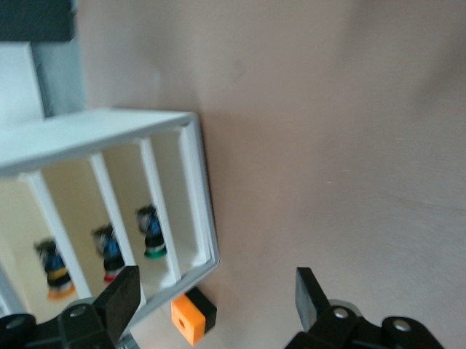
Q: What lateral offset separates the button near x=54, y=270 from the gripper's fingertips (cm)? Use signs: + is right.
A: -21.8
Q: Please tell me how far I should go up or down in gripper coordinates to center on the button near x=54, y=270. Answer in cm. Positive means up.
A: -7.2
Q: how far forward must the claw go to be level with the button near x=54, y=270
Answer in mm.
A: 183
